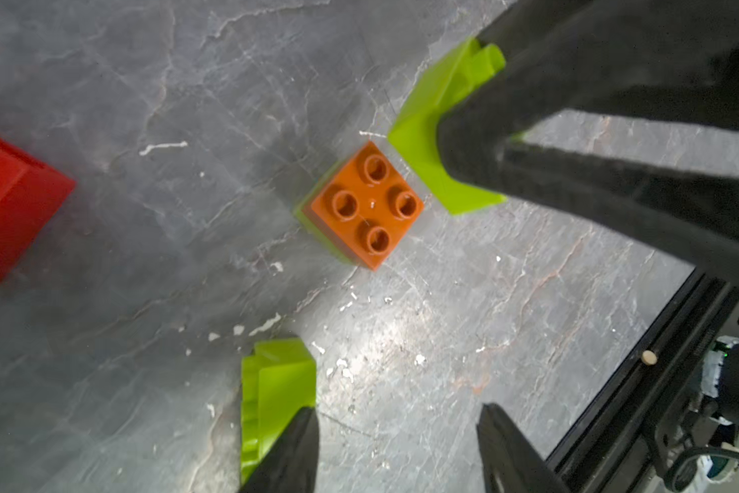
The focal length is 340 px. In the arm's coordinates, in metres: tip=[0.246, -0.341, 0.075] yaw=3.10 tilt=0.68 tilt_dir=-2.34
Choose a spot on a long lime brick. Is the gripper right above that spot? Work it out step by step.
Long lime brick: at (279, 384)
Going straight down, the gripper lands at: (328, 361)
Error right in the picture ≈ -0.026 m
Error up in the picture ≈ 0.005 m, ignoring height (the point only appears below the landing spot because of the viewpoint)
Picture right, in the arm's axes = (cos(yaw), sin(yaw)) = (cos(3.10), sin(3.10)) = (-0.999, 0.042)
Picture up, in the arm's axes = (-sin(yaw), cos(yaw)) = (-0.042, -0.999)
Move = error right × picture right + error up × picture up = -0.026 × (-0.999, 0.042) + 0.005 × (-0.042, -0.999) = (0.026, -0.006) m
Goal = tip + move = (0.246, -0.341) + (0.026, -0.006) = (0.272, -0.347) m
Distance to move = √(0.026² + (-0.006)²) = 0.027 m
Lined up (within 0.02 m)? 0.027 ≥ 0.02, so no
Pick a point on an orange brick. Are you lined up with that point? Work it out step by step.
Orange brick: at (367, 203)
Going straight down, the gripper lands at: (328, 361)
Error right in the picture ≈ 0.000 m
Error up in the picture ≈ 0.062 m
Picture right, in the arm's axes = (cos(yaw), sin(yaw)) = (cos(3.10), sin(3.10)) = (-0.999, 0.042)
Picture up, in the arm's axes = (-sin(yaw), cos(yaw)) = (-0.042, -0.999)
Move = error right × picture right + error up × picture up = 0.000 × (-0.999, 0.042) + 0.062 × (-0.042, -0.999) = (-0.003, -0.062) m
Goal = tip + move = (0.246, -0.341) + (-0.003, -0.062) = (0.243, -0.403) m
Distance to move = √((-0.003)² + (-0.062)²) = 0.062 m
Lined up (within 0.02 m)? 0.062 ≥ 0.02, so no
